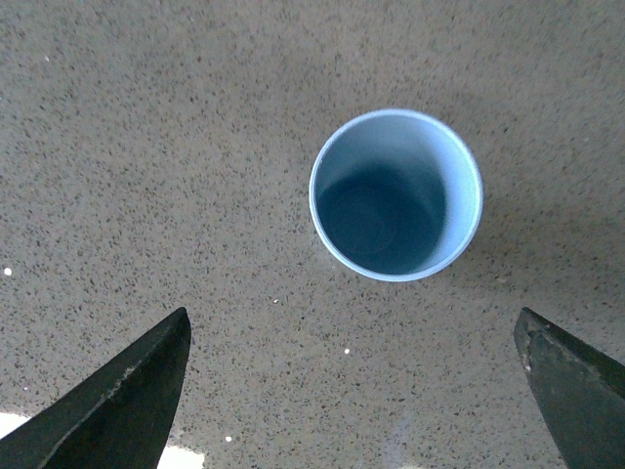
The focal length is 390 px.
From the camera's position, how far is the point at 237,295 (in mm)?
272

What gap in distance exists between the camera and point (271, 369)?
26.7 centimetres

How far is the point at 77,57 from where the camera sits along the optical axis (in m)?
0.289

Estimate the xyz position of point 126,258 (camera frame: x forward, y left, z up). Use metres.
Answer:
(0.273, 0.131, -0.013)

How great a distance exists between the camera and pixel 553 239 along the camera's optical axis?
0.279m

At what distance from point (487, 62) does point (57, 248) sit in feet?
1.131

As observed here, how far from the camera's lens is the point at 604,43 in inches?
11.65

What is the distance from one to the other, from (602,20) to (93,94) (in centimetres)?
39.0

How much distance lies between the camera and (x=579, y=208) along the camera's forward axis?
0.924ft

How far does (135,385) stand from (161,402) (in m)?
0.013

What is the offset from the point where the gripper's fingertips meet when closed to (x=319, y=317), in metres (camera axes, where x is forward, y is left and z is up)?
(0.170, 0.003, -0.032)

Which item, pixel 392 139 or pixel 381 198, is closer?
pixel 392 139

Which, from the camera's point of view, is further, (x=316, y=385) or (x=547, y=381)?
(x=316, y=385)

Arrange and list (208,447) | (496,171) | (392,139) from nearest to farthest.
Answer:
(392,139)
(208,447)
(496,171)

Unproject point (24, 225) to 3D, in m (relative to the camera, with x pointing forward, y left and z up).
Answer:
(0.275, 0.204, 0.011)

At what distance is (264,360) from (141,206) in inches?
5.47

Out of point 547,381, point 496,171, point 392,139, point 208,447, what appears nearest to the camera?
point 547,381

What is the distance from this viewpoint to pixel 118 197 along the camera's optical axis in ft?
0.910

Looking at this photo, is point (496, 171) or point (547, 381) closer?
point (547, 381)

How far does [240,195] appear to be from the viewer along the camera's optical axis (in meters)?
0.279

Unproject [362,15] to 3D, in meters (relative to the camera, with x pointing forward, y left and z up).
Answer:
(0.296, -0.039, 0.172)

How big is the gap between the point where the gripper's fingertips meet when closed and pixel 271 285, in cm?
17.6

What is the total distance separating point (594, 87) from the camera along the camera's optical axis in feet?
0.958

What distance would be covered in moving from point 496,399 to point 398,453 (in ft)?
0.252

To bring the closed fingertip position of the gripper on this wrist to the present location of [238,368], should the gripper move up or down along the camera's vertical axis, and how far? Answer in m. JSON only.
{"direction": "down", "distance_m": 0.067}

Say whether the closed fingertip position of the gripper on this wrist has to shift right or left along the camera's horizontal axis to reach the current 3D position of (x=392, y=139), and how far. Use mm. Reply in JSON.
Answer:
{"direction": "right", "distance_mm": 32}

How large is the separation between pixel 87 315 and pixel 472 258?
0.273m
